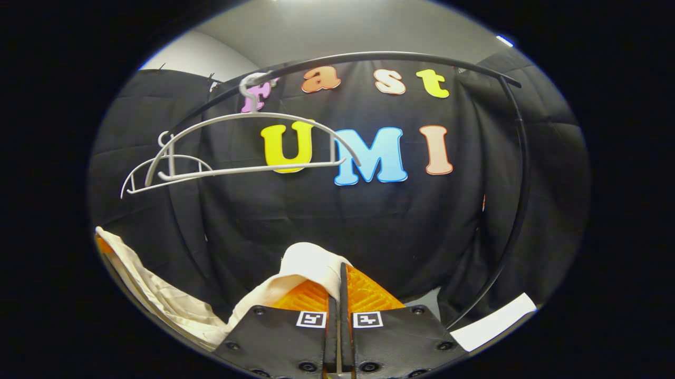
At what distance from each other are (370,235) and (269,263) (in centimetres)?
63.3

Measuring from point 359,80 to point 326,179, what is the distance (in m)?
0.668

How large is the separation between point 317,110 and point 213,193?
0.810m

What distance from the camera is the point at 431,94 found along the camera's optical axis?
0.711 m

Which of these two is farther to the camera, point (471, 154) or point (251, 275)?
point (251, 275)

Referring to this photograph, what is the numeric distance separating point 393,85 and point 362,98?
0.221 m

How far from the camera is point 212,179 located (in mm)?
799

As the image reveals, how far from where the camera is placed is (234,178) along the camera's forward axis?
2.667 feet

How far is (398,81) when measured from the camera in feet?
2.365

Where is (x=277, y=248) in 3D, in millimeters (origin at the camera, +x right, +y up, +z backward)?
(-348, -355, -867)

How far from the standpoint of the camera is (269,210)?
83.8cm

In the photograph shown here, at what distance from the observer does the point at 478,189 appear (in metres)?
0.690

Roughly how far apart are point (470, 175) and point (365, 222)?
2.155 feet

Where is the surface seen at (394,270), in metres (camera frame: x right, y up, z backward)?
(0.336, -0.533, -0.890)

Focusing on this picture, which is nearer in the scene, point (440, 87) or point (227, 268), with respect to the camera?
point (440, 87)

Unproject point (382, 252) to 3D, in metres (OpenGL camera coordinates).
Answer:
(0.237, -0.367, -0.855)

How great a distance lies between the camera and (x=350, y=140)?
777mm

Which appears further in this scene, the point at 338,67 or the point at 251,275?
the point at 251,275

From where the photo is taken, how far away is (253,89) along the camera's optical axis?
78.1 centimetres

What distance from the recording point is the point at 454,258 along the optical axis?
85.6cm

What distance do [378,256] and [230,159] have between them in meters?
1.060
